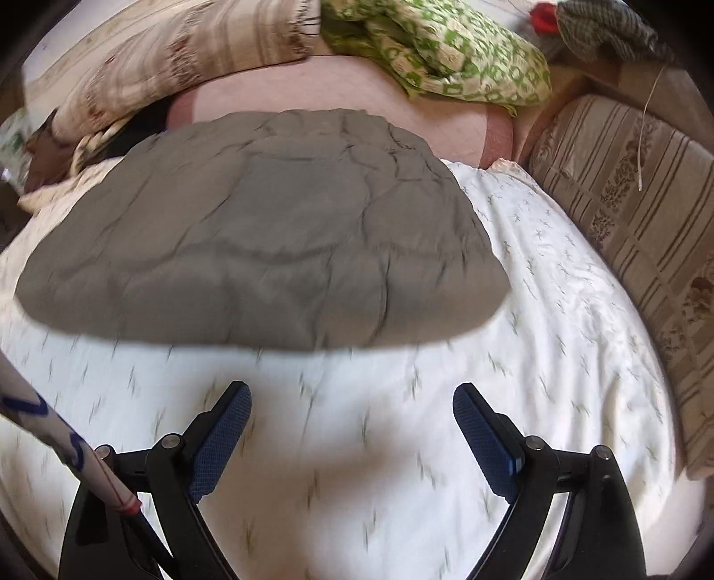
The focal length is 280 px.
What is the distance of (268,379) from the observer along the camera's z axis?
0.194 m

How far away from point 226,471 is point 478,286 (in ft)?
0.702

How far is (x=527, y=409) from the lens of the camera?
0.178 meters

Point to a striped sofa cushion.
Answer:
(634,214)

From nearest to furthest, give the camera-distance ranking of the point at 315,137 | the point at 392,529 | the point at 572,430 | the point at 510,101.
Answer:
the point at 392,529
the point at 572,430
the point at 315,137
the point at 510,101

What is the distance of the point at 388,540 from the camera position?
0.407ft

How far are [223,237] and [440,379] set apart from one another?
0.612 ft

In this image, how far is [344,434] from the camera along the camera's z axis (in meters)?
0.172

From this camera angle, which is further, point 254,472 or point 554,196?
point 554,196

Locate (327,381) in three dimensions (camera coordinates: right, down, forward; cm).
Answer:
(-1.9, 5.4, 19.7)

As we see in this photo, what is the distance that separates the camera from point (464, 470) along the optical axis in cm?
15.5

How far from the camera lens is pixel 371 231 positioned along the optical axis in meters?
0.179

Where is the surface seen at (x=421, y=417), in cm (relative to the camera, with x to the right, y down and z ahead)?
(4.9, 7.9, 18.3)

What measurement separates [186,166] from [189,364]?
165mm

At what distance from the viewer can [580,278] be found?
0.289m

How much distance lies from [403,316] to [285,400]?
3.98 inches

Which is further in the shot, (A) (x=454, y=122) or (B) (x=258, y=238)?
(A) (x=454, y=122)

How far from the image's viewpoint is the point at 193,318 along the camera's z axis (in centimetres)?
15.9
